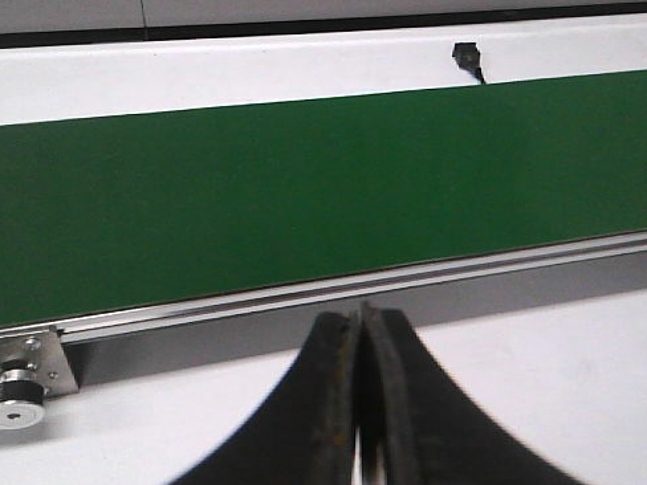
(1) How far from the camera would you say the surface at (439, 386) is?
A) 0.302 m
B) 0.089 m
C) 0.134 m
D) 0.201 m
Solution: B
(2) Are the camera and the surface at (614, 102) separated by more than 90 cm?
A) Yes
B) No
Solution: B
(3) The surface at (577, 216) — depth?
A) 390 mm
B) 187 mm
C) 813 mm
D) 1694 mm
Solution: A
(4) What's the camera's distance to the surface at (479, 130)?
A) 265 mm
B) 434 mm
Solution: B
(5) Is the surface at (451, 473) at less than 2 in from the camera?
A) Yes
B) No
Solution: B
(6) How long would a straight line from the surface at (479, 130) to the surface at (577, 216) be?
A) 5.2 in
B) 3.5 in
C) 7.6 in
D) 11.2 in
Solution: B
